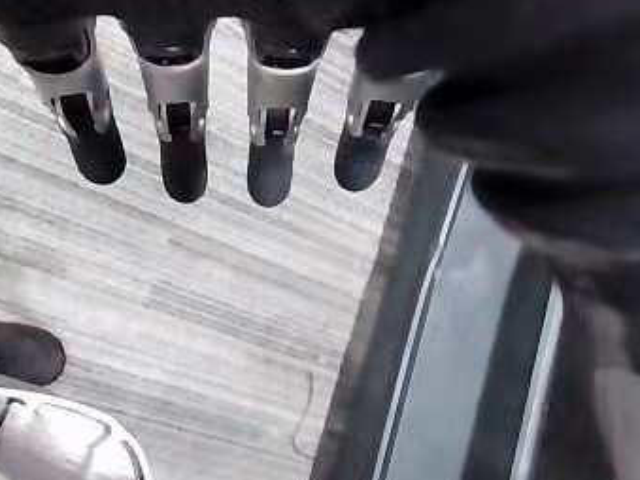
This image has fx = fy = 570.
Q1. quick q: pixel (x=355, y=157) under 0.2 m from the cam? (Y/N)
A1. Y.

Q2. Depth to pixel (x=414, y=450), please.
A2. 0.571 m.

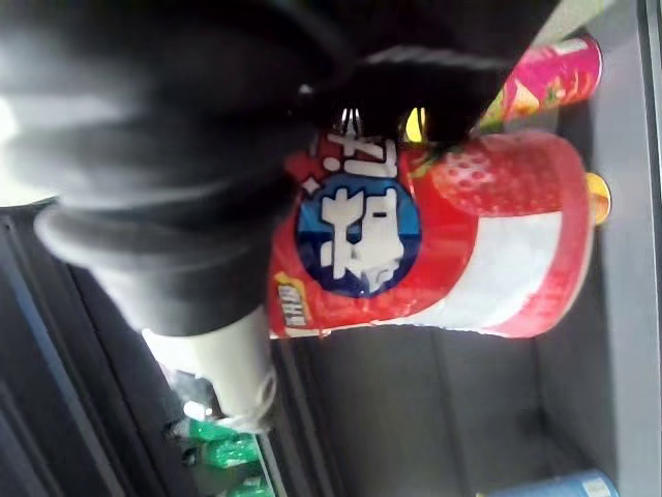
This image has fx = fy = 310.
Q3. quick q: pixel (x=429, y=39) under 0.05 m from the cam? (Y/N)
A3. N.

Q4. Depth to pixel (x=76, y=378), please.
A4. 0.494 m.

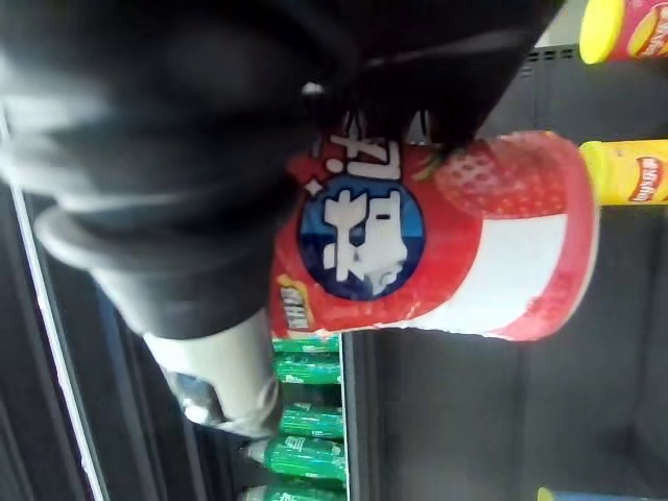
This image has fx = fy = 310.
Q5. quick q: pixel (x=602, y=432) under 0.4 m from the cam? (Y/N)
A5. N.

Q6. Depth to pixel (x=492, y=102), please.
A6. 0.083 m.

